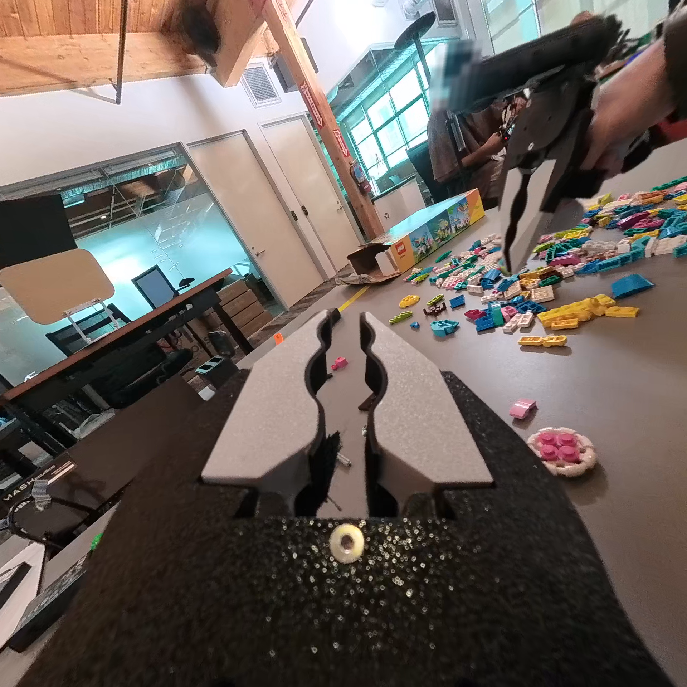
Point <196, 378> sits 3.4 m from the camera.
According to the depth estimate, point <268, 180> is 4.3 m from the camera.
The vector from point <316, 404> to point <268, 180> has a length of 5.0 m.
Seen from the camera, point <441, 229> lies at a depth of 0.6 m.
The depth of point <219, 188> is 3.8 m.
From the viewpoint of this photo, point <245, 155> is 4.1 m away.
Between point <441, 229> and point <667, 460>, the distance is 0.6 m.
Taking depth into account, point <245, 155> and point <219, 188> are 0.7 m apart.
